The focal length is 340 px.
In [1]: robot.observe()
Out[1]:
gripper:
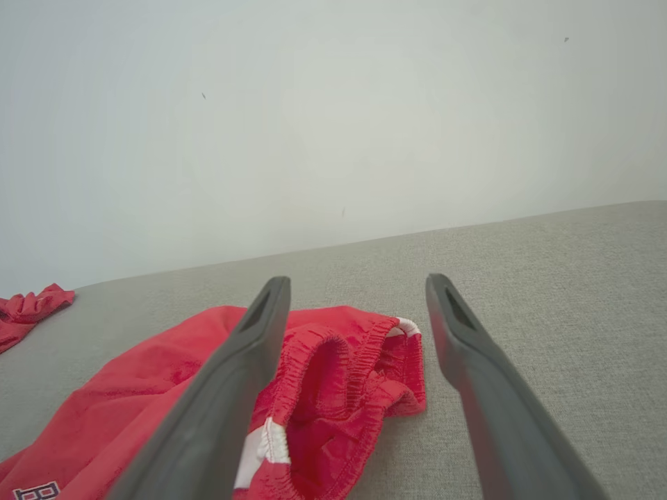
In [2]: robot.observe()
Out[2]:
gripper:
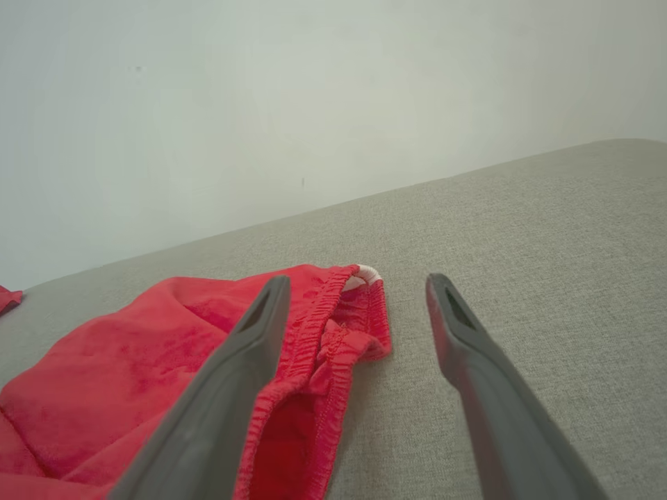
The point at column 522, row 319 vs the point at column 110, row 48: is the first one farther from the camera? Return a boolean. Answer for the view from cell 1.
false
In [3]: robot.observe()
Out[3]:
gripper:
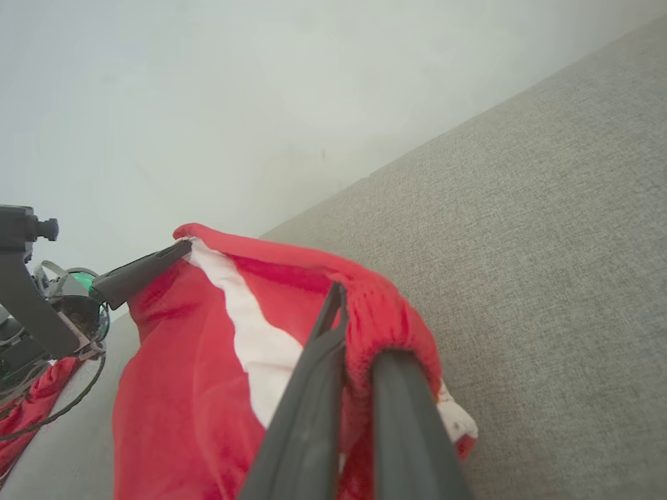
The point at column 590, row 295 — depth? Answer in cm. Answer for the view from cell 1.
around 28.3 centimeters
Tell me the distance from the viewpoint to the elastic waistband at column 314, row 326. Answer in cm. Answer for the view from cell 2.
around 19.7 centimeters
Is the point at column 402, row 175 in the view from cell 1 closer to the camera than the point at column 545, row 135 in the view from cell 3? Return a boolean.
false
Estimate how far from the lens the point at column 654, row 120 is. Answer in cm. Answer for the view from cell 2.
around 51.8 centimeters
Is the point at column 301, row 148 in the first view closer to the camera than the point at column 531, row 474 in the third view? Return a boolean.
false
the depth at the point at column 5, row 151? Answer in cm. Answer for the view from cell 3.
around 54.9 centimeters
